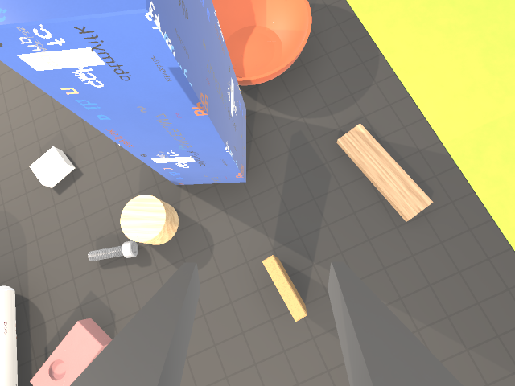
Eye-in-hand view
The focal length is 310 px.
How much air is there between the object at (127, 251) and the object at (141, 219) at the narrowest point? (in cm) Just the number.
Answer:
0.5
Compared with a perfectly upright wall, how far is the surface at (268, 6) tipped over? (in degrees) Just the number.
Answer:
38
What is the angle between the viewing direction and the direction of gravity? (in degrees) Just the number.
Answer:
16
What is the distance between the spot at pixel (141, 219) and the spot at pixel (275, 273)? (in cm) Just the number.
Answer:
13.7
